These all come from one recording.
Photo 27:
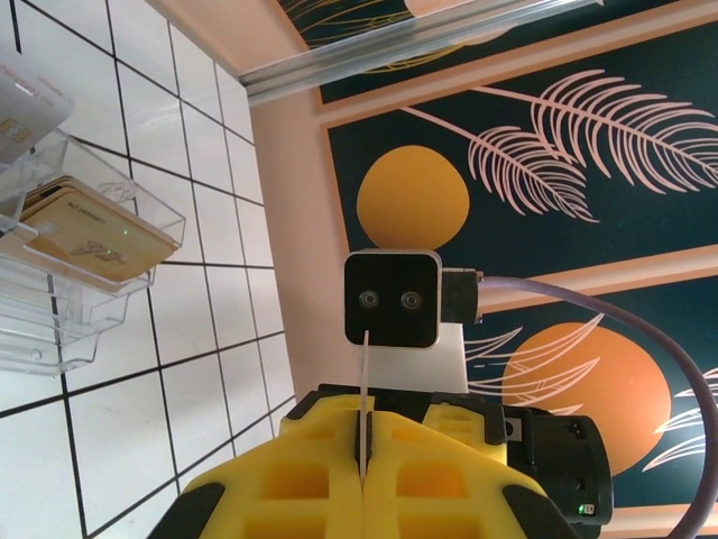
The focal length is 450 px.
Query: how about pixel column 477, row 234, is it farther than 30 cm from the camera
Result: yes
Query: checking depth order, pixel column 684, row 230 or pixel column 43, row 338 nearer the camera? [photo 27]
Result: pixel column 43, row 338
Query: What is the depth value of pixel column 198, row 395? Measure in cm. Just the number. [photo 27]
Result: 45.4
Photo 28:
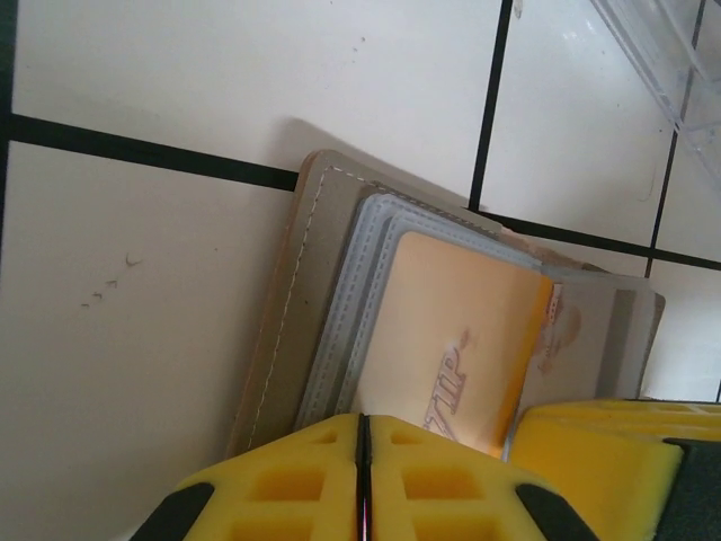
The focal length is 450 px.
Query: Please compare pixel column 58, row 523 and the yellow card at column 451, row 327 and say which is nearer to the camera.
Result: pixel column 58, row 523
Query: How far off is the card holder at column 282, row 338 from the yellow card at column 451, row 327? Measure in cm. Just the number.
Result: 4.1
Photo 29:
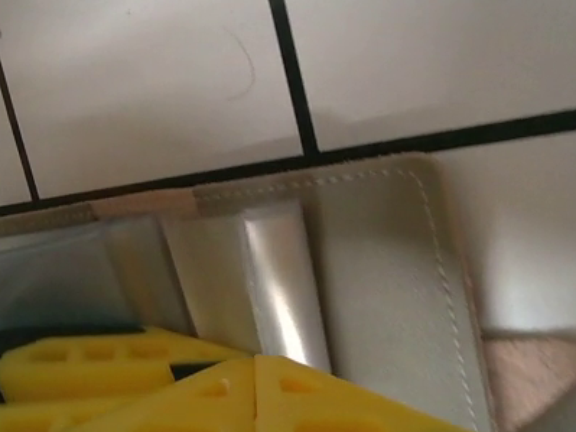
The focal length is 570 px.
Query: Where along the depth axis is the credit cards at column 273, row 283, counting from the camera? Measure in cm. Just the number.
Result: 12.9
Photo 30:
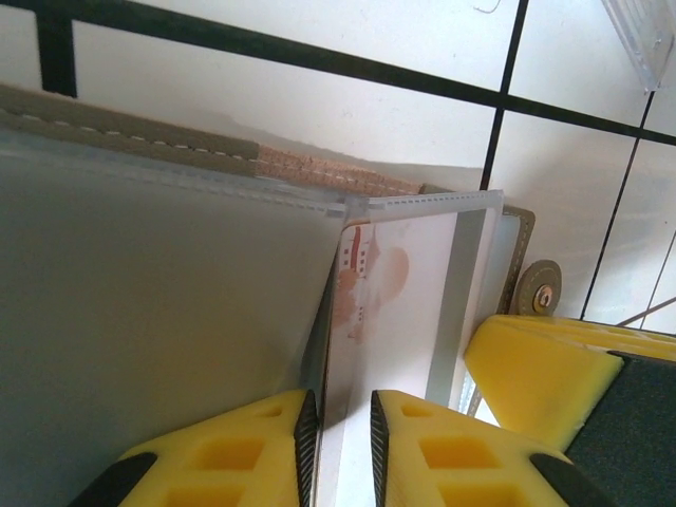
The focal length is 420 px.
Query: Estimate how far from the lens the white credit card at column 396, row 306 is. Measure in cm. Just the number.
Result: 9.7
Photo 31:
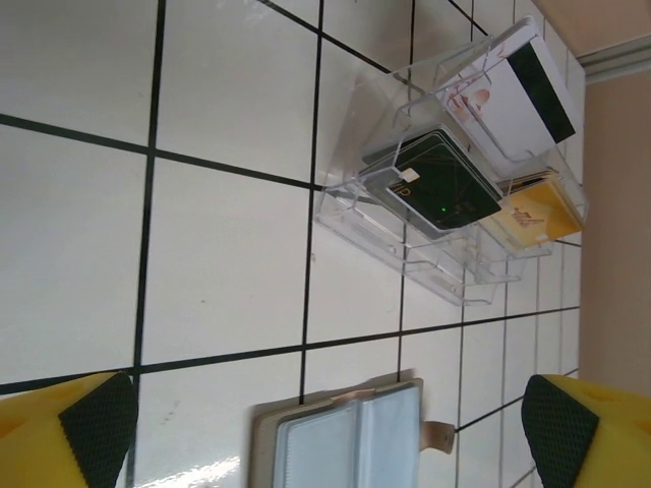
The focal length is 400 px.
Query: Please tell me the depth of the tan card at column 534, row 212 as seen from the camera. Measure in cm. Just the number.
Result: 29.7
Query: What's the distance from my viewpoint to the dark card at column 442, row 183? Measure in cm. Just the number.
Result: 24.7
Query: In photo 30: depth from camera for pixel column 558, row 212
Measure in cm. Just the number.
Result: 14.9
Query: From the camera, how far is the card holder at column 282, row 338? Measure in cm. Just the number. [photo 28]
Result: 8.5
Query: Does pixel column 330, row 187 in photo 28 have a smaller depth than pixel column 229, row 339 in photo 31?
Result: yes
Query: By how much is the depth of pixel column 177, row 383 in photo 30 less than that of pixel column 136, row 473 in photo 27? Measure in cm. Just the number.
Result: 28.7
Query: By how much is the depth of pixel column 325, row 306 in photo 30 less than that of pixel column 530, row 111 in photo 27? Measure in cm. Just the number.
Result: 59.5
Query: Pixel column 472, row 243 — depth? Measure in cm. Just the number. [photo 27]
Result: 69.6
